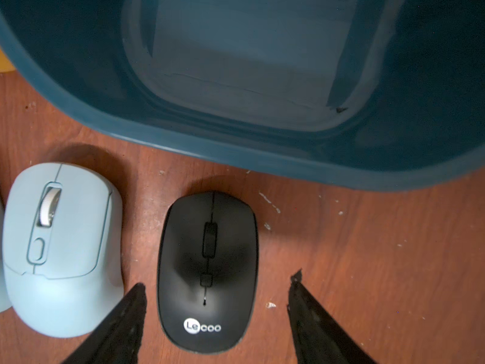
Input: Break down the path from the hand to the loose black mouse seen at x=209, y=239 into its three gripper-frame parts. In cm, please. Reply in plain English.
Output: You'd move 0.8 cm to the left, 1.2 cm up and 2.3 cm forward.
